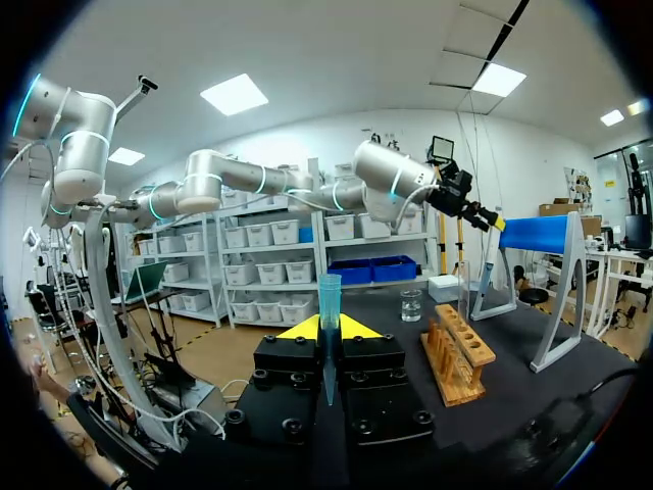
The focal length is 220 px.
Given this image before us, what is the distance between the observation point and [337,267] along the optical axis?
233.5cm

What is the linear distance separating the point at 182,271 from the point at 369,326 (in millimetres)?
3119

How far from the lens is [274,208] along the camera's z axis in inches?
85.20

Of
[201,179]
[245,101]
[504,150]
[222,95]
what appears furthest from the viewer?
[504,150]

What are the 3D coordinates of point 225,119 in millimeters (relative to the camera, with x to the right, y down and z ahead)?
(-1394, -1586, 2303)

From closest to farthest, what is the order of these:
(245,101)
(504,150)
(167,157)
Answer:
1. (245,101)
2. (504,150)
3. (167,157)

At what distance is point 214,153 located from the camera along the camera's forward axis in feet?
1.793

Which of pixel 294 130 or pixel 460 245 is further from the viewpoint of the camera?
pixel 294 130

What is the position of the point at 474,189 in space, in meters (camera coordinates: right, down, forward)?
(1.883, -0.650, 2.303)

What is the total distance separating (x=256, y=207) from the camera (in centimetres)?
221.8

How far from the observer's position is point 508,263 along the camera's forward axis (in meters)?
0.443

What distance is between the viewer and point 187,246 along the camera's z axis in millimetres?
2323

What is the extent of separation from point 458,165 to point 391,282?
5.869 feet

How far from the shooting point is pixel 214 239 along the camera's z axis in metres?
2.596

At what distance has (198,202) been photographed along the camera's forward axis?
1.711ft

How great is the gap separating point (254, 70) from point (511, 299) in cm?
246.6

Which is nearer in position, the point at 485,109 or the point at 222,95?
the point at 222,95

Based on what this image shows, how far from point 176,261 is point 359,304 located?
340.7 cm

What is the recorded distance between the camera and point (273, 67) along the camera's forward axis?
1.538m

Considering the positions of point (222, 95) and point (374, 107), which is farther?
point (374, 107)

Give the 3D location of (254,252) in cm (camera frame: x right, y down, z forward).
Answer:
(-100.7, 17.7, 272.5)

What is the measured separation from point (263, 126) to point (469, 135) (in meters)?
2.928

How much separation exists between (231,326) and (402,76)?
3.504 m
